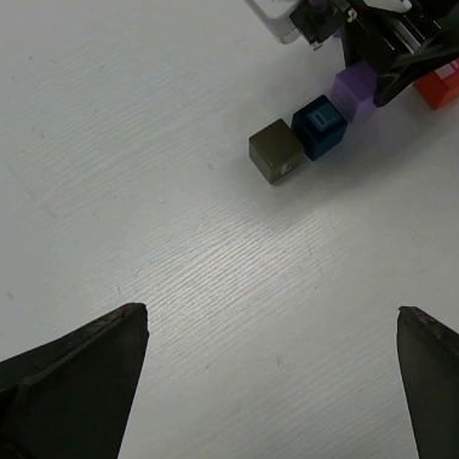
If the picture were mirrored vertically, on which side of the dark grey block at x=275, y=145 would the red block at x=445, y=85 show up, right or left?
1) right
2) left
1)
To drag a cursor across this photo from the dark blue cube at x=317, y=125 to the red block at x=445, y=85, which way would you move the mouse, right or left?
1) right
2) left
1)
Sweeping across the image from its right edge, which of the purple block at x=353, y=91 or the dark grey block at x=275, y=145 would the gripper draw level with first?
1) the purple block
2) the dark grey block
1)
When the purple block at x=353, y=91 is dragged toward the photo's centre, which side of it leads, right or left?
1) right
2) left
2)
